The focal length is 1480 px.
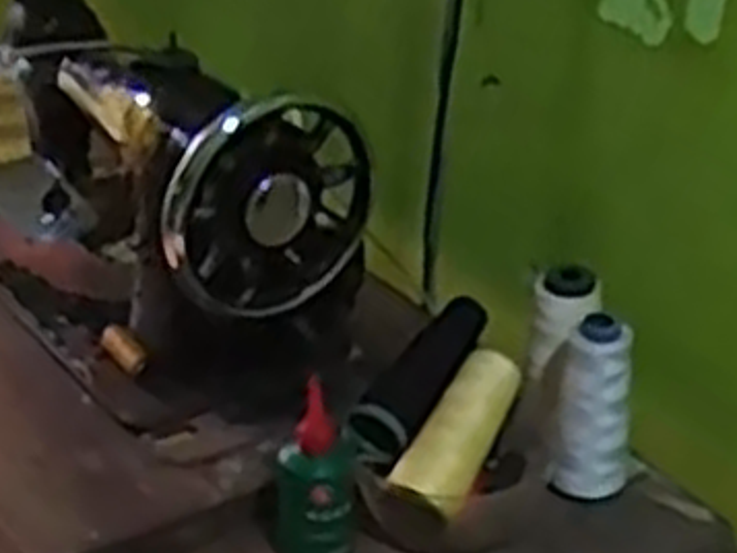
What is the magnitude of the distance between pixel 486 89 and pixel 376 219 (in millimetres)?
170

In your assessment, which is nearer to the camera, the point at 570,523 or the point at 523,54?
the point at 570,523

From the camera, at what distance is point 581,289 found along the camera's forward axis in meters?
0.884

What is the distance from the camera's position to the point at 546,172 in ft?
3.185

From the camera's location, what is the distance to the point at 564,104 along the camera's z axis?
0.945 meters

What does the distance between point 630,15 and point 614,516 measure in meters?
0.288

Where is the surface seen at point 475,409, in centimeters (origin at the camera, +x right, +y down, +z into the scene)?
(6.1, 7.7, 86.4)

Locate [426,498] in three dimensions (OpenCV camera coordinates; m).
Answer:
(0.031, 0.122, 0.815)

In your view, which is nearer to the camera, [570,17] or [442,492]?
[442,492]

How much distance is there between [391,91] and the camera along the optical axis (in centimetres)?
110.6

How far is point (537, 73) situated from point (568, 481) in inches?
10.24

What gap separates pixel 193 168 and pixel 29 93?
0.269m

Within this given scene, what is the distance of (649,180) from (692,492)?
187 millimetres

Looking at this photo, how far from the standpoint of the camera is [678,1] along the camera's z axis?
33.41 inches

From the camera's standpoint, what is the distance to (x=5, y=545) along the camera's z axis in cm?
83.4

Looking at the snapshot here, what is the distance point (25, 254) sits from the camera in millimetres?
1093

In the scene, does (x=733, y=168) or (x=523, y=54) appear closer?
(x=733, y=168)

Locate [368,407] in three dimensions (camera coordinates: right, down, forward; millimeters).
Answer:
(0, 74, 843)

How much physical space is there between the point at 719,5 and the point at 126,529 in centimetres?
43.4

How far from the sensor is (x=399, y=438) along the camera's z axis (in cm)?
84.6

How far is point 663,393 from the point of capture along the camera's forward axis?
927 mm
